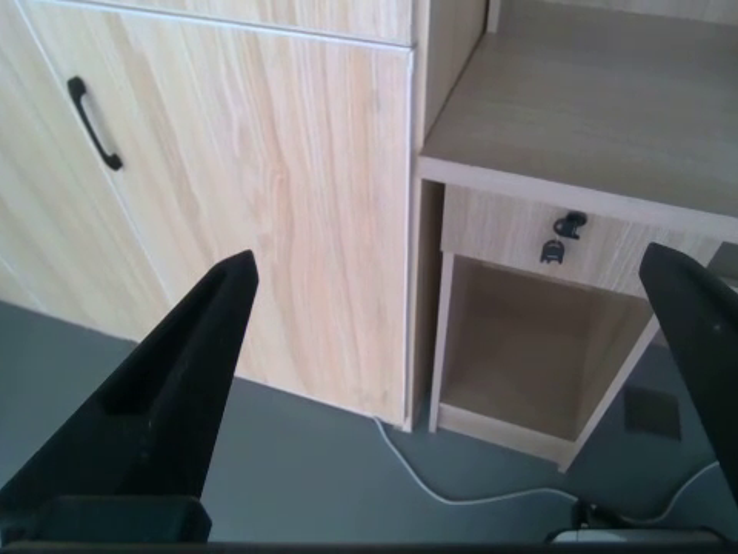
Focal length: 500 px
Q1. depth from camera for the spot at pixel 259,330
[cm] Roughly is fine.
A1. It's about 91 cm away.

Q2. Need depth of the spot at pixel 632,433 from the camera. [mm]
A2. The spot at pixel 632,433 sits about 1007 mm away.

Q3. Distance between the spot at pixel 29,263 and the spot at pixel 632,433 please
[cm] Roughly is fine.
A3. Roughly 130 cm.

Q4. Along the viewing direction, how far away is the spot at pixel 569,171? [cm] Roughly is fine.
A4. Maybe 51 cm.

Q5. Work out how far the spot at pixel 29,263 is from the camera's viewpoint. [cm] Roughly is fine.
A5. Somewhere near 108 cm.

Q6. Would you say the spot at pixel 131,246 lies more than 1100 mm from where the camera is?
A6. no

